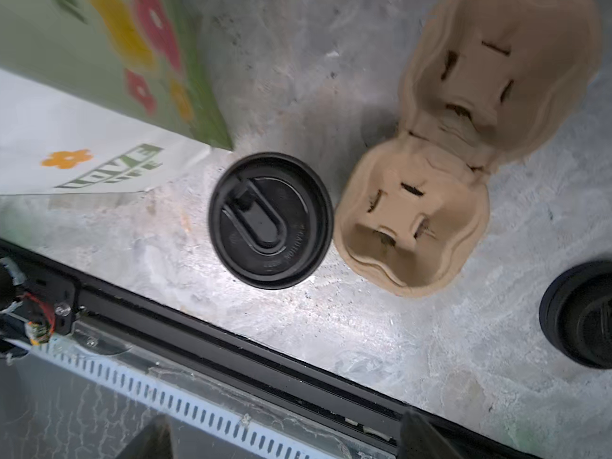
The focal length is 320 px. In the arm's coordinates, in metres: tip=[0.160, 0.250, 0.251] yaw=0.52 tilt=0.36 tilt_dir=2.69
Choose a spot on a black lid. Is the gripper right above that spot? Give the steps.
Black lid: pixel (269, 209)
Going straight down, the gripper lands at: (329, 262)
Error right in the picture ≈ -0.031 m
Error up in the picture ≈ 0.056 m
Picture right, in the arm's axes = (cos(yaw), sin(yaw)) = (cos(0.52), sin(0.52)) = (0.868, 0.497)
Picture up, in the arm's axes = (-sin(yaw), cos(yaw)) = (-0.497, 0.868)
Move = error right * picture right + error up * picture up = -0.031 * (0.868, 0.497) + 0.056 * (-0.497, 0.868) = (-0.055, 0.033) m
Target = tip + move = (0.160, 0.250) + (-0.055, 0.033) = (0.105, 0.283) m
Distance to move = sqrt((-0.055)^2 + 0.033^2) = 0.064 m
Lined up (within 0.02 m)? 0.064 >= 0.02, so no
